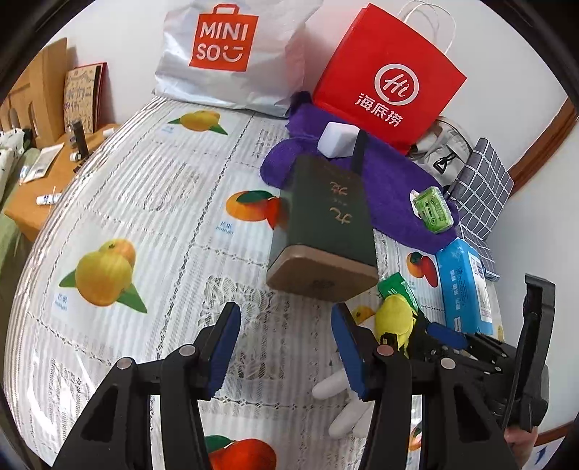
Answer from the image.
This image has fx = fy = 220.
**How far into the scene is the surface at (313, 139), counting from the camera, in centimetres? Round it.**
Somewhere near 25 cm.

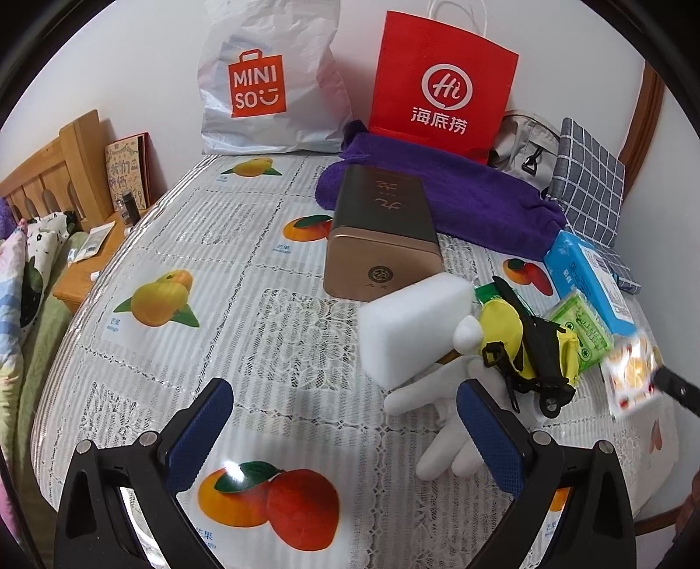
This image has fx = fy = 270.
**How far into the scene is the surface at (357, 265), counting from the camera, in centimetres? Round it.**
Somewhere near 19 cm.

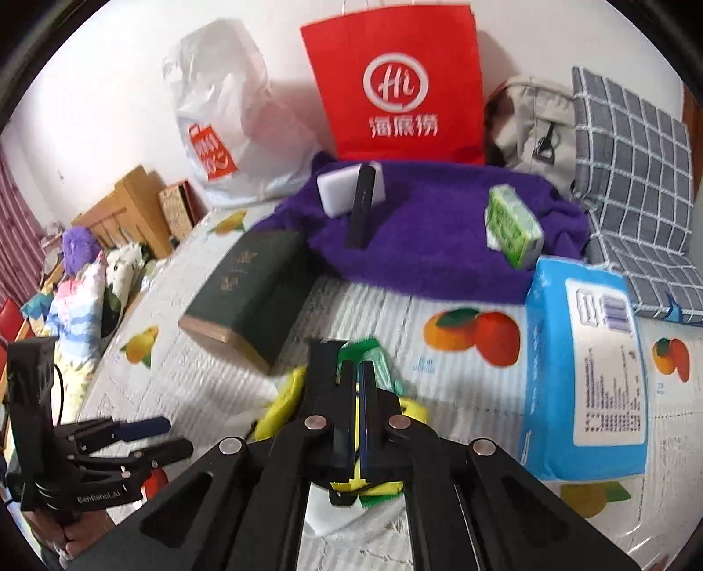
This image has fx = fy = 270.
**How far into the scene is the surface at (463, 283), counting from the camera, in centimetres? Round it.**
Somewhere near 21 cm.

